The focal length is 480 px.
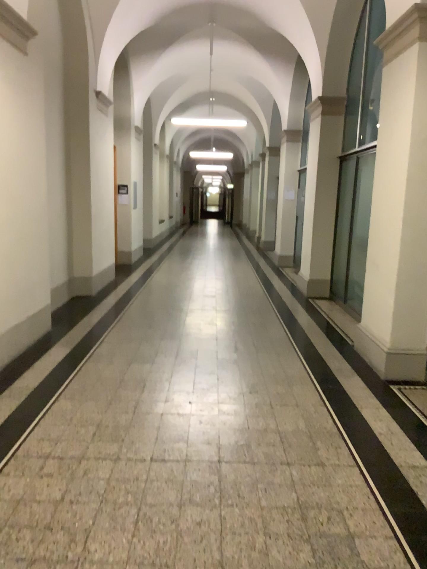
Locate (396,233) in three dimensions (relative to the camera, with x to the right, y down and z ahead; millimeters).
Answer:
(1550, -380, 4039)

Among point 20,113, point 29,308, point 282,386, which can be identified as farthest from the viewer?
point 29,308

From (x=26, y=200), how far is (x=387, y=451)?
12.1ft

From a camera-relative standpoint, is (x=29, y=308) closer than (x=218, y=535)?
No

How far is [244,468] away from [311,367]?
1.93m

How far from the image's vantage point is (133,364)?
171 inches

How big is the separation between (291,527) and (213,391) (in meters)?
1.61

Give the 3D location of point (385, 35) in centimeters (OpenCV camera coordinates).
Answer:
(145, -204, 402)

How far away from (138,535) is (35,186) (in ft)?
11.6

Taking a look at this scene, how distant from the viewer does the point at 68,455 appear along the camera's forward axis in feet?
9.21

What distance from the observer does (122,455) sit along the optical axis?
2834 mm

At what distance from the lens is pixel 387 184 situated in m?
4.20

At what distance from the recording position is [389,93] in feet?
13.4

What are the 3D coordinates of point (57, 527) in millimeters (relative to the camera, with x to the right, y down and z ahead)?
(-715, 1148, 2205)

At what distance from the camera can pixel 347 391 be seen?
3896 millimetres

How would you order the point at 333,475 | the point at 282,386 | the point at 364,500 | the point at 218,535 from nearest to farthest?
the point at 218,535 < the point at 364,500 < the point at 333,475 < the point at 282,386

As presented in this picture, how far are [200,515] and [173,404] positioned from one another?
1257 millimetres

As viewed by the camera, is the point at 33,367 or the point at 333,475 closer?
the point at 333,475

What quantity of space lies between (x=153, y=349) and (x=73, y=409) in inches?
58.4

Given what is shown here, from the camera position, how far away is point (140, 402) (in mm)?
3553

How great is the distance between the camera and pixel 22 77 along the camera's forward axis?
4.32 m

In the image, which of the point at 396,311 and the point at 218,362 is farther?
the point at 218,362

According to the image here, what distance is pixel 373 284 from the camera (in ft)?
14.6
